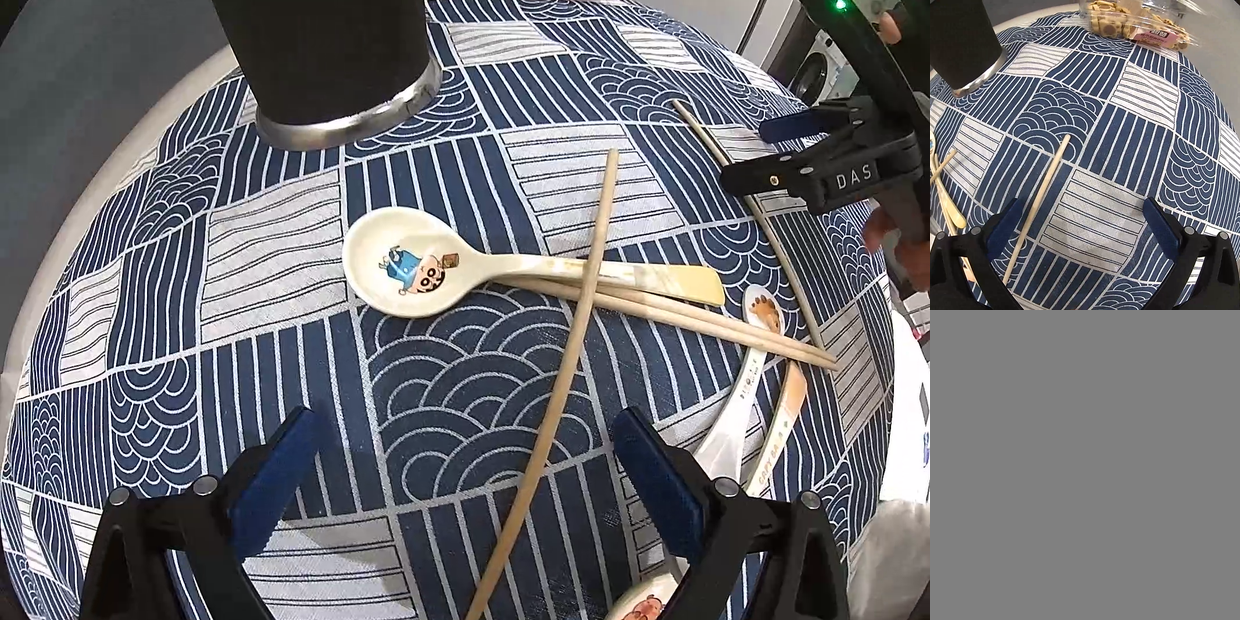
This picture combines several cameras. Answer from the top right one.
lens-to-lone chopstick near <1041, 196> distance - 0.111 m
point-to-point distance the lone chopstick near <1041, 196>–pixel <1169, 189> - 0.111 m
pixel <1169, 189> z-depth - 0.114 m
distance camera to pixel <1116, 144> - 0.124 m
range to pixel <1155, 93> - 0.143 m
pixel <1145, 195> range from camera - 0.112 m
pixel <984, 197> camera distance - 0.109 m
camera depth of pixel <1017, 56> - 0.162 m
